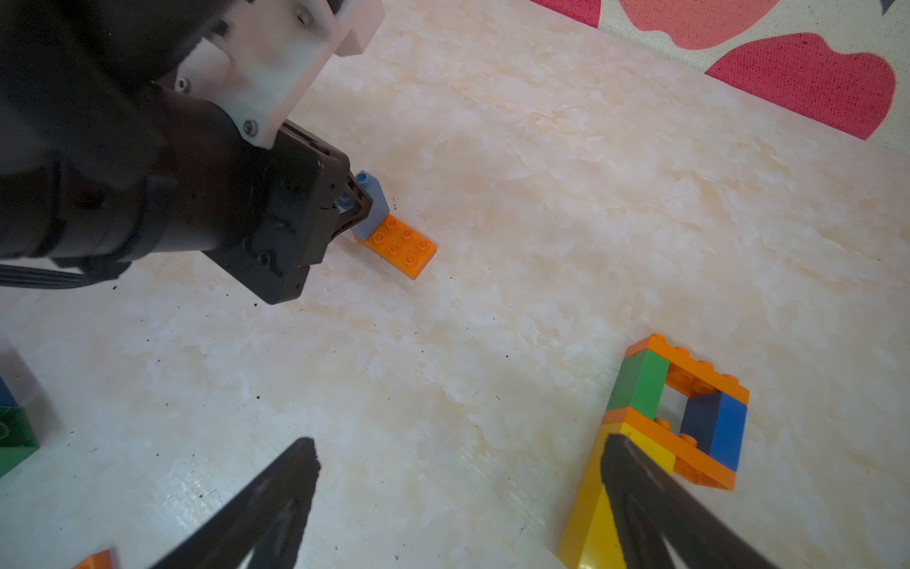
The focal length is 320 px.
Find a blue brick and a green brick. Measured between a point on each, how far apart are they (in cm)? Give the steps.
Blue brick: at (715, 413), depth: about 19.6 cm
Green brick: at (636, 388), depth: about 19.9 cm
Gap across the image: about 4.9 cm
Depth gap = 19.9 - 19.6 = 0.3 cm
Distance = sqrt(gap across the image^2 + depth gap^2) = sqrt(4.9^2 + 0.3^2) = 4.9 cm
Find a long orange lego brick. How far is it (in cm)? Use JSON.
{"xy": [693, 378], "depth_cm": 20.9}
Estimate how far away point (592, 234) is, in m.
0.284
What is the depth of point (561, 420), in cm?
21.8
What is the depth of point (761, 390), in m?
0.232
